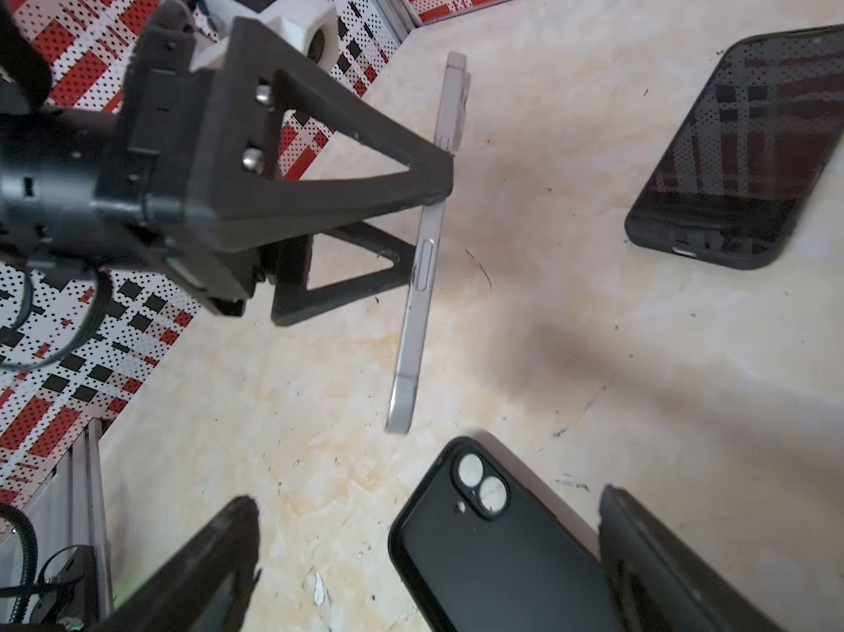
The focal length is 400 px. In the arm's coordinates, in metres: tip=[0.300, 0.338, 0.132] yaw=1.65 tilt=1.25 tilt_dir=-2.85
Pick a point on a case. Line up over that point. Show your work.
Case: pixel (498, 580)
Going straight down, the gripper lands at: (569, 588)
Error right in the image ~ -0.033 m
Error up in the image ~ 0.006 m
Image right, in the arm's axes = (cos(yaw), sin(yaw)) = (cos(1.65), sin(1.65)) = (-0.079, 0.997)
Image up, in the arm's axes = (-sin(yaw), cos(yaw)) = (-0.997, -0.079)
Move = error right * image right + error up * image up = -0.033 * (-0.079, 0.997) + 0.006 * (-0.997, -0.079) = (-0.003, -0.033) m
Goal = tip + move = (0.300, 0.338) + (-0.003, -0.033) = (0.297, 0.305) m
Length of the move = sqrt((-0.003)**2 + (-0.033)**2) = 0.033 m
Lined up before the move (within 0.02 m)? 0.033 >= 0.02, so no
